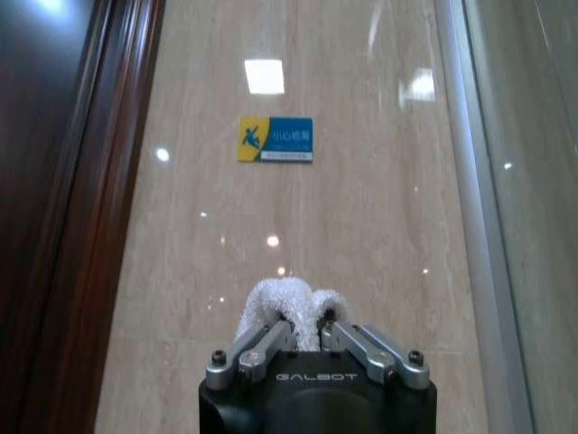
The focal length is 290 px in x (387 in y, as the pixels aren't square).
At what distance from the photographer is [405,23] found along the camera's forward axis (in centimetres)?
64.5

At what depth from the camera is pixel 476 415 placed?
0.395 metres

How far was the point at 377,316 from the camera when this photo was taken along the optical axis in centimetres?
42.9

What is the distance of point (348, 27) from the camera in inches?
24.61
